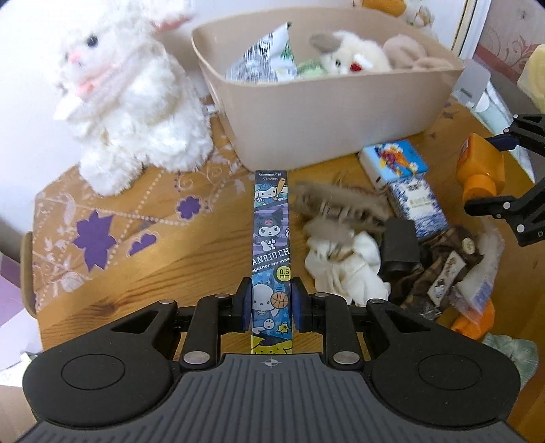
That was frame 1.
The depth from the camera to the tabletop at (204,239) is 9.7 inches.
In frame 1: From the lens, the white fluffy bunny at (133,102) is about 7.4 inches away.
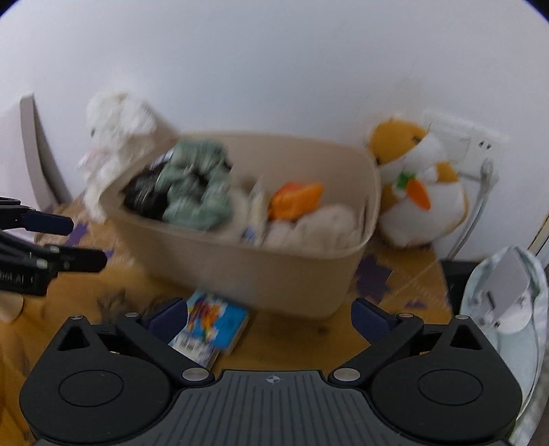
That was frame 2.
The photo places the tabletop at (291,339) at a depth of 10.2 inches.
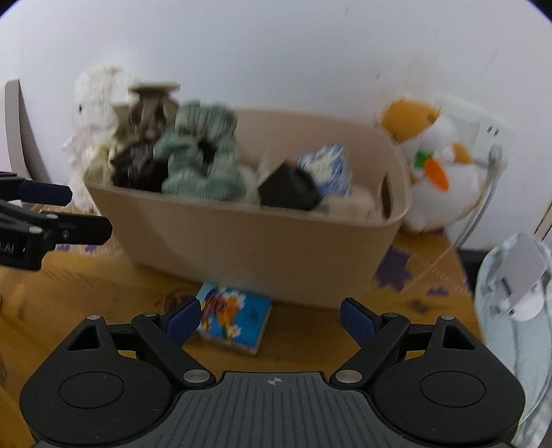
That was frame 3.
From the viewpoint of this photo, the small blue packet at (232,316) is 8.5 inches away.
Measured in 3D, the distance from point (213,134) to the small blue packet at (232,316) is 6.0 inches.
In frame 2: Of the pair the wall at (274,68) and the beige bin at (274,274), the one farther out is the wall.
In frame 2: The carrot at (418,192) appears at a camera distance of 10.9 inches.
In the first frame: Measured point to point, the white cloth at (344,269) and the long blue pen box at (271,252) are 3.2 inches apart.
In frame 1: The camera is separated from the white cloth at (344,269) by 7.7 inches.
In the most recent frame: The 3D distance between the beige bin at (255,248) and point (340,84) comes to 10.4 inches.
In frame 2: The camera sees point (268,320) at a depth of 10.9 inches.
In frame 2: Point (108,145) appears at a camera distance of 11.8 inches.
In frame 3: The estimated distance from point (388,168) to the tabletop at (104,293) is 13.8 inches.
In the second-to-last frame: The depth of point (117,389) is 1.8 inches.
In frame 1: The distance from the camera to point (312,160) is 10.3 inches.
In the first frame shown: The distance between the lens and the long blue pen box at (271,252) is 5.7 inches.
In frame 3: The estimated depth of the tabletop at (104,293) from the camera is 9.9 inches.
